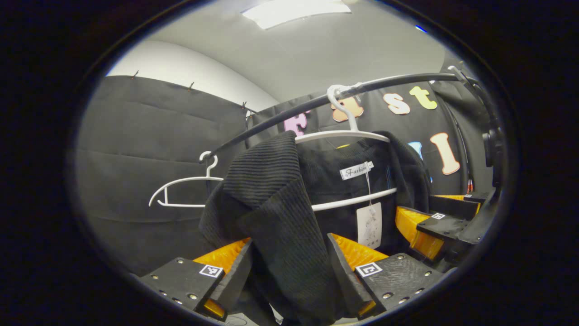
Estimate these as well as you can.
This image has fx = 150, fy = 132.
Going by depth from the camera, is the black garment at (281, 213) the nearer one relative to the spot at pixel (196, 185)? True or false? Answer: True
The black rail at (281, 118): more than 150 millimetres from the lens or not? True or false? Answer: True
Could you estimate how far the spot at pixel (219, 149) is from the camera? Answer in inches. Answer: 16.1 inches
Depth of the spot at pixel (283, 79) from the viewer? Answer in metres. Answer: 2.388 metres
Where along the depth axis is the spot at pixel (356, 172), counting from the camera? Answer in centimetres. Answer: 18.9 centimetres
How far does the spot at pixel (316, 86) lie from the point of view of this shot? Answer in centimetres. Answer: 251.3 centimetres
